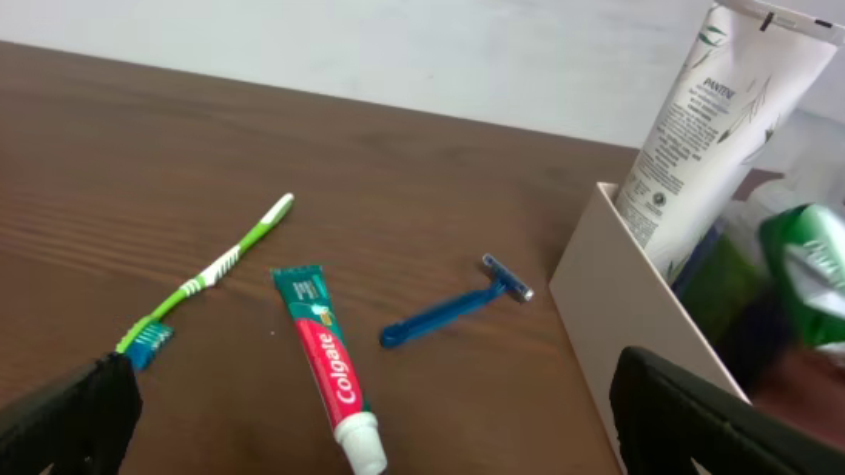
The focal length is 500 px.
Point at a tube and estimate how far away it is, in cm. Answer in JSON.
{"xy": [765, 48], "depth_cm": 23.4}
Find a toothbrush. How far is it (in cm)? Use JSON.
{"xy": [148, 335], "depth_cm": 27.7}
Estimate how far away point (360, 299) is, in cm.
33.4
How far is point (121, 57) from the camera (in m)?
0.613
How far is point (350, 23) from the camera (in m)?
0.561
